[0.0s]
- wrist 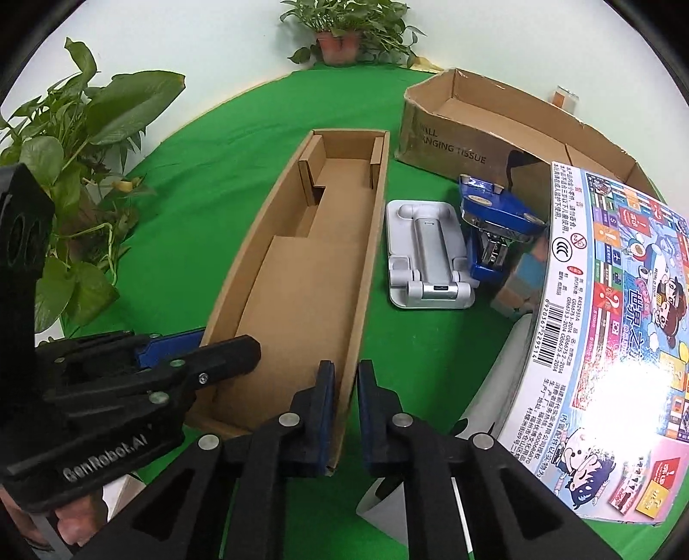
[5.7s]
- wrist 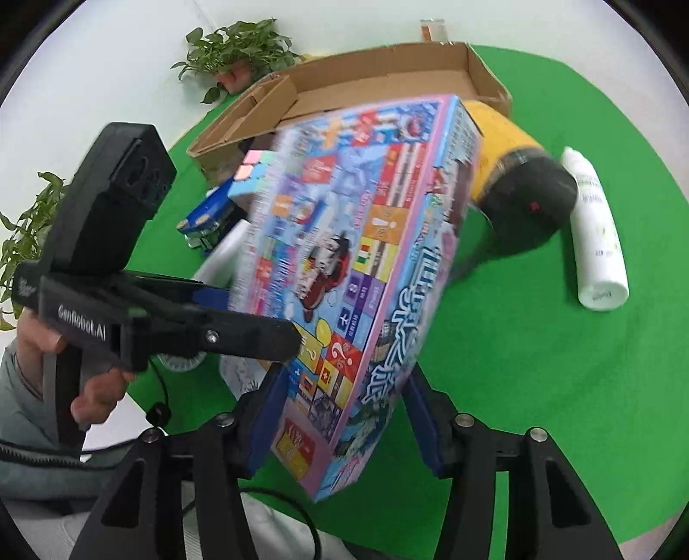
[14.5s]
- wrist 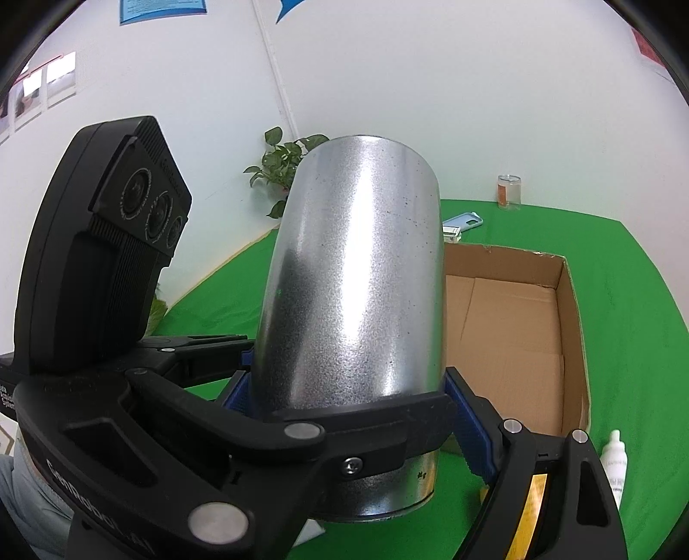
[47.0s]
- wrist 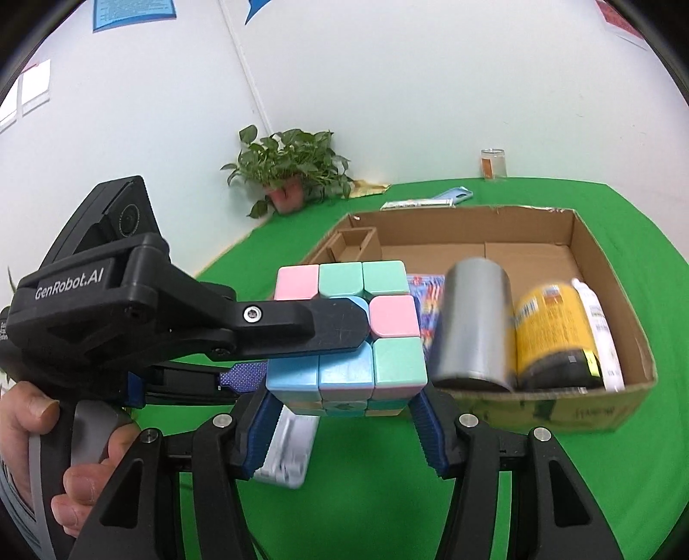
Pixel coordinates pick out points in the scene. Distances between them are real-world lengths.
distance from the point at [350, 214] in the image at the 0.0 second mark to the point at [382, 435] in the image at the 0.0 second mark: 176 mm
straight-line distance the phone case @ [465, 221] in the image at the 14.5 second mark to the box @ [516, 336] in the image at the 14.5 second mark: 487 mm
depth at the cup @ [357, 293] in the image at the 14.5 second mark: 92 mm
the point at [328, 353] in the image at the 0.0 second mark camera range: 150 mm
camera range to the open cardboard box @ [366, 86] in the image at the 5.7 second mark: 392 mm
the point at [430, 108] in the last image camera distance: 705 mm
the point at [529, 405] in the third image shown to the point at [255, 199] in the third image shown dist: 1099 mm
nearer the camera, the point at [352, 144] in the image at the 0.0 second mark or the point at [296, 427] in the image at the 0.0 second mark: the point at [296, 427] in the image at the 0.0 second mark
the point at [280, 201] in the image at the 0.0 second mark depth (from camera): 192 mm
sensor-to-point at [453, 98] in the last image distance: 647 mm
